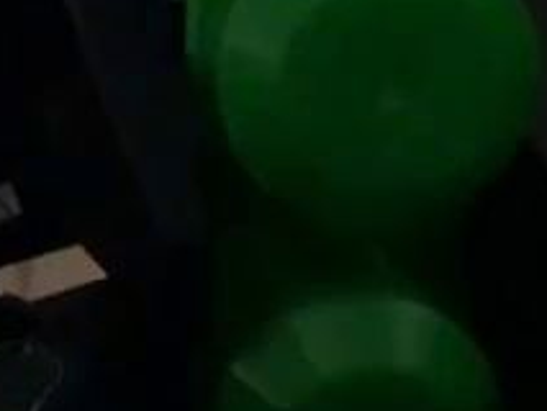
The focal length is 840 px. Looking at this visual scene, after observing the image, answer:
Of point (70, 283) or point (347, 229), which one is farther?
point (70, 283)

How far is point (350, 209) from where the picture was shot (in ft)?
0.24

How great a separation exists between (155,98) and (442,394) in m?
0.04

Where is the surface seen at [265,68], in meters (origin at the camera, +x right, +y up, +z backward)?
(-0.001, 0.012, -0.069)

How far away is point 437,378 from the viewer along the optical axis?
7.4cm

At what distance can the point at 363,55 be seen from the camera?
0.225 ft

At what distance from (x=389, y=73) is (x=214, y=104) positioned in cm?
1.9

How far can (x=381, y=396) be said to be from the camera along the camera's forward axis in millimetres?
72

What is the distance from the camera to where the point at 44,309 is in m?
0.68

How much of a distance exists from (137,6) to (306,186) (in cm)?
3.2

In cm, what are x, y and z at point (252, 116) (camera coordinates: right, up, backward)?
(-0.2, 0.8, -7.1)

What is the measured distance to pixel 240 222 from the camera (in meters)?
0.08

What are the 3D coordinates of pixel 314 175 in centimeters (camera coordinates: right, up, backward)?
(0.3, 0.3, -7.0)

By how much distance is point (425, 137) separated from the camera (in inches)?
2.78

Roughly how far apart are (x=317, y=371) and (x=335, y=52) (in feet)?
0.09

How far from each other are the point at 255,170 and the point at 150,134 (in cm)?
1.0

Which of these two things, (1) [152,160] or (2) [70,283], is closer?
(1) [152,160]

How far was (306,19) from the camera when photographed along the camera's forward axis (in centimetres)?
6.7

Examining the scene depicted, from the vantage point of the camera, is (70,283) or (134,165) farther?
(70,283)

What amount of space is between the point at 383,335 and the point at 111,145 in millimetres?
30

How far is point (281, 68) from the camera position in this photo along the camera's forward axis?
6.8 cm
